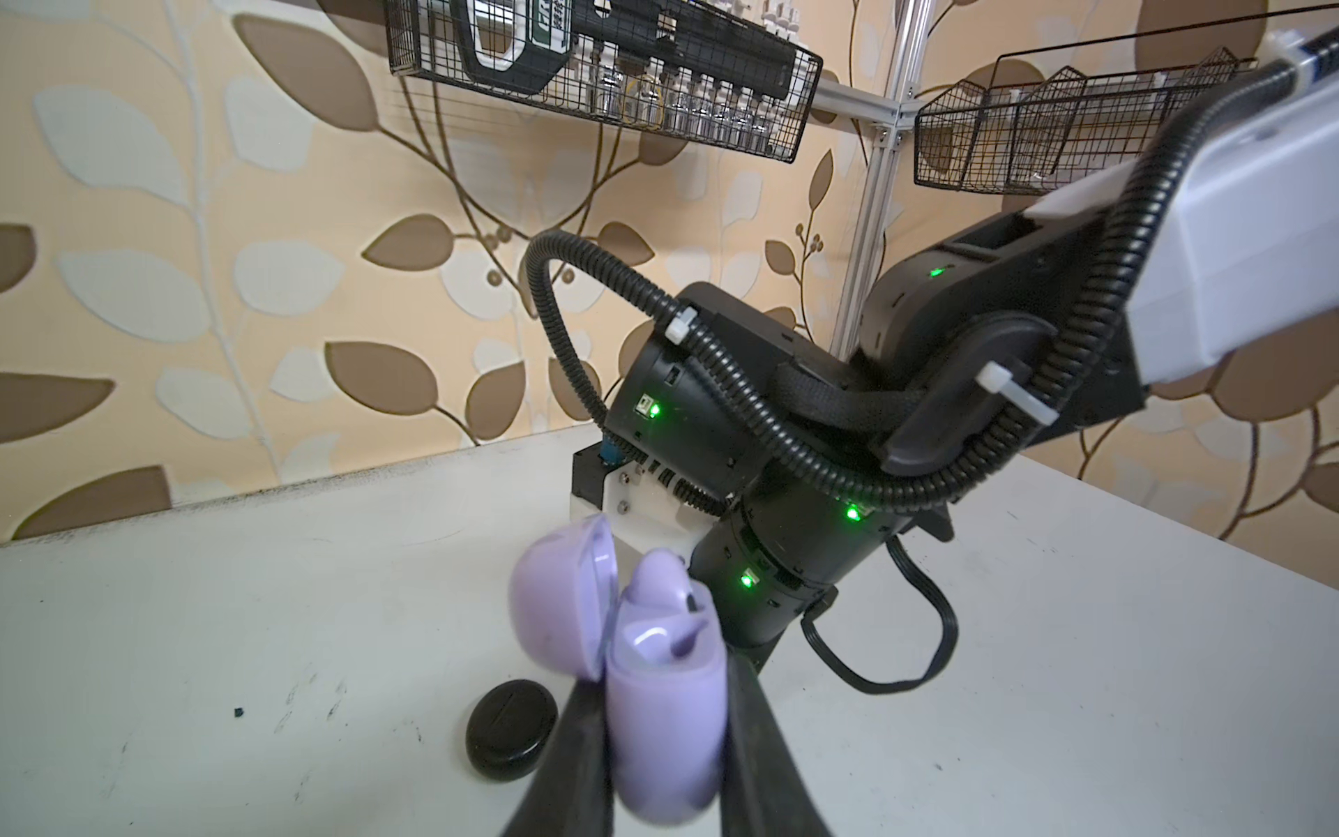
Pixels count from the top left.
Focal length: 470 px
Query: Hey, quick question: would the lid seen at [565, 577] be too wide for the gripper if the fingers open to 1.8 inches?
A) Yes
B) No
Result: B
Query: where is the lilac charging case seen at [644, 637] relative to the lid seen at [565, 577] in camera left/right, up/down, forward/back terms?
Result: 0.5 inches right, 0.4 inches down, 0.0 inches back
